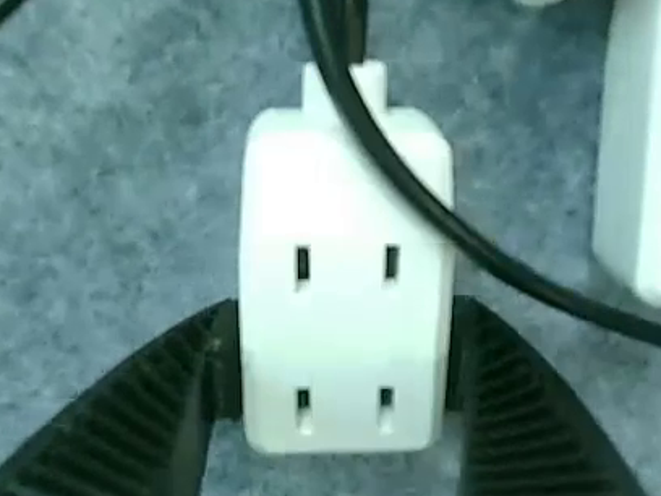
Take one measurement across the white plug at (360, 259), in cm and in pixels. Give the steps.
Actual span ≈ 3.2 cm
Edge pixels: (240, 259), (454, 259)
Span in the image = 454 − 240 = 214 px
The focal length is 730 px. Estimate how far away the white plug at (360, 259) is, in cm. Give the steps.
Distance from the camera = focal length × actual span ÷ span in the image = 730 × 3.2 ÷ 214 = 10.9 cm
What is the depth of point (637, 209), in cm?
10.5
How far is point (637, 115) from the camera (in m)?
0.105
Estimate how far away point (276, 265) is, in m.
0.109
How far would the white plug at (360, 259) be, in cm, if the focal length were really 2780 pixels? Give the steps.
Distance from the camera = focal length × actual span ÷ span in the image = 2780 × 3.2 ÷ 214 = 41.6 cm
